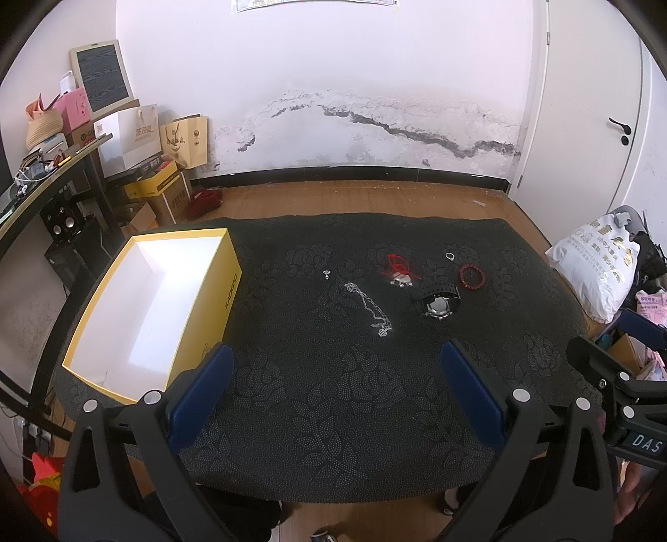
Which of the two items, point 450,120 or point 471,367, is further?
point 450,120

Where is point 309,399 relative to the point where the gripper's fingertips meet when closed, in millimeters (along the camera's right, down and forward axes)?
(-34, 140, 184)

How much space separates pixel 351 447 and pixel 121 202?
1693 mm

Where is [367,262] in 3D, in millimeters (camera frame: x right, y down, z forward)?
(65, -17, 497)

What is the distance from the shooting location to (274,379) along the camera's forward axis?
0.333m

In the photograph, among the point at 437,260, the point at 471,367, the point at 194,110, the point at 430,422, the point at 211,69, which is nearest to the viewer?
the point at 471,367

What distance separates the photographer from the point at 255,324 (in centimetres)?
39.9

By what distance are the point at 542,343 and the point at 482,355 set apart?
151mm

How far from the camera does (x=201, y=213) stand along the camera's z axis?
56.87 inches

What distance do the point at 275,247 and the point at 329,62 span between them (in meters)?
1.317

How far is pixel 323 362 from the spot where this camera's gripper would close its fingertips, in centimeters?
24.6

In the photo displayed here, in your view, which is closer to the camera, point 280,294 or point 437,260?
point 280,294

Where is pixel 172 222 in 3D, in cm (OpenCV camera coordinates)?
(-97.9, -28.8, 130.9)

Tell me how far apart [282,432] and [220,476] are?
11.2 cm

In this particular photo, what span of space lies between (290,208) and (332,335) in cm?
120.7

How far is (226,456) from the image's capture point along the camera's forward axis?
9.77 inches

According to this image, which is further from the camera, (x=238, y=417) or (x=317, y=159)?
(x=317, y=159)

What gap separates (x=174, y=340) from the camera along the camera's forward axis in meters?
0.367

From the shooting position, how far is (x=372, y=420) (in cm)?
29.3

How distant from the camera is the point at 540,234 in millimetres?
1328

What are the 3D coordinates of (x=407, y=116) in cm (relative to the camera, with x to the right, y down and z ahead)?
(46.5, -98.4, 138.3)

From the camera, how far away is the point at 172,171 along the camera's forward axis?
118.3 centimetres

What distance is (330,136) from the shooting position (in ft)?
4.892

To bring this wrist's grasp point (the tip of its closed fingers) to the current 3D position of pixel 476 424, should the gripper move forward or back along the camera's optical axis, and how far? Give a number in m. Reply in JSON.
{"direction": "back", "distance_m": 0.062}

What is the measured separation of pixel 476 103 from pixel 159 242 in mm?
1878

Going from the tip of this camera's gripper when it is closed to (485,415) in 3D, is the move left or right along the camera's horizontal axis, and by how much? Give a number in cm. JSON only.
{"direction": "right", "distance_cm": 5.1}

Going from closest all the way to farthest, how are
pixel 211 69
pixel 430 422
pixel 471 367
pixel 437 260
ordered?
pixel 471 367 < pixel 430 422 < pixel 437 260 < pixel 211 69
